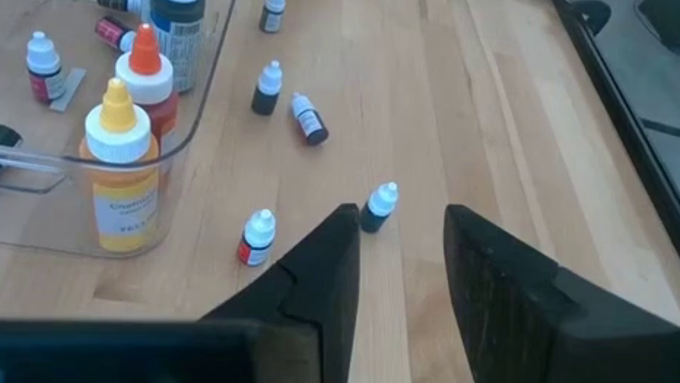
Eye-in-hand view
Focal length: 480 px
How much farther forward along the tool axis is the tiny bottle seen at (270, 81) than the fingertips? Approx. 257 mm
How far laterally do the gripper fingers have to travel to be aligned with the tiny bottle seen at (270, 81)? Left 75 mm
